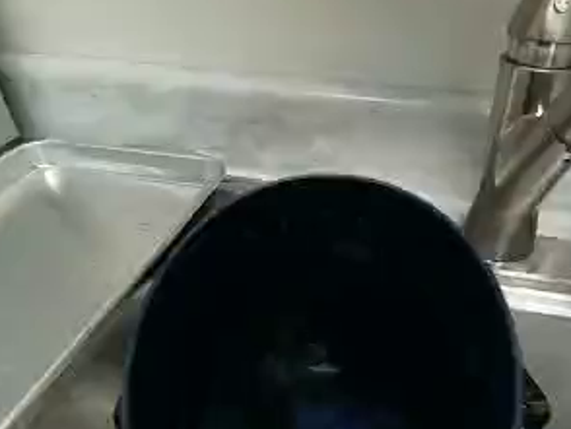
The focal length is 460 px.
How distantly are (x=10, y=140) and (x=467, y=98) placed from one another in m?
0.45

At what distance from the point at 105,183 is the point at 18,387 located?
0.24 m

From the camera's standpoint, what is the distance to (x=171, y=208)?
44.2 centimetres

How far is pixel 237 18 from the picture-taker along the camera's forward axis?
0.43m

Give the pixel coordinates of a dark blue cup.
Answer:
[317, 385]

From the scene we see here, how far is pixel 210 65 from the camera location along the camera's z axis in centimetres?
46.4

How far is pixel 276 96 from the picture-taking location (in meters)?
0.44

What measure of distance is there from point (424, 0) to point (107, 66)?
1.026ft

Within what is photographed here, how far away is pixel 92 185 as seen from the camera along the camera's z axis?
19.48 inches

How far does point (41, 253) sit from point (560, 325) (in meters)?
0.42

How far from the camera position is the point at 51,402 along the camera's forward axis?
0.30 metres

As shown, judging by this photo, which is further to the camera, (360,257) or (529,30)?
(529,30)

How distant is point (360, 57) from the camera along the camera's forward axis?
0.41 meters

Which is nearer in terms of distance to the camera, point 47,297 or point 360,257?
point 360,257

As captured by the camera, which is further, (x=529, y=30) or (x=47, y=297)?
(x=47, y=297)

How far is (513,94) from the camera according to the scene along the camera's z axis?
278mm

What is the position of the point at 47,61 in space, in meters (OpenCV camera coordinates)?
(-0.243, -0.157, 0.510)

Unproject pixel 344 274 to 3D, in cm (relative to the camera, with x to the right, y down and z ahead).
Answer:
(1.8, 1.8, 13.5)
